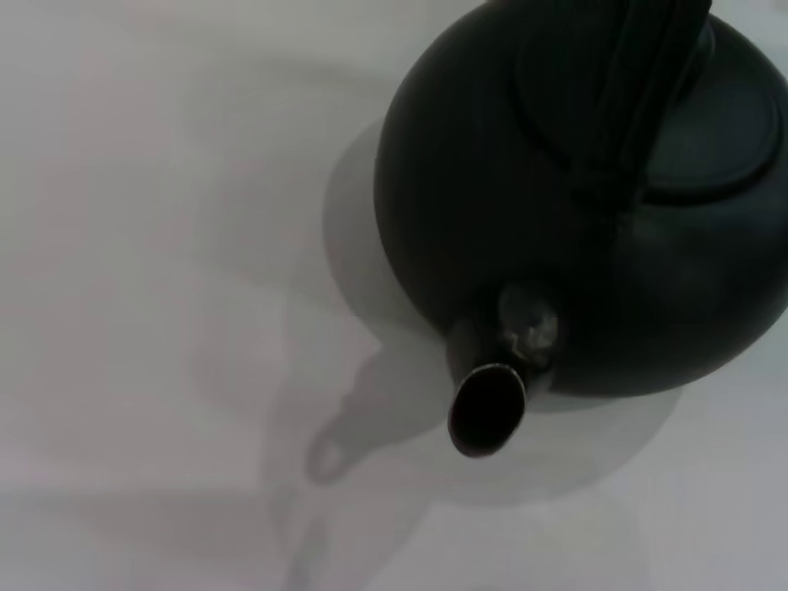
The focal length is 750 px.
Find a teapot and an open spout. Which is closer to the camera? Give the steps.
Teapot: at (580, 209), depth ≈ 18.8 cm
Open spout: at (486, 406), depth ≈ 15.6 cm
Compare the depths: 15.6 < 18.8
Closer: open spout
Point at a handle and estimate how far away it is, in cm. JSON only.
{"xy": [629, 99], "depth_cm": 15.9}
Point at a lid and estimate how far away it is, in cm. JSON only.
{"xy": [720, 129], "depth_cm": 19.6}
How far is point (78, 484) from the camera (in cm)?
22.2
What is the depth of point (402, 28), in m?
0.327
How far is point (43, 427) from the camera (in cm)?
22.9
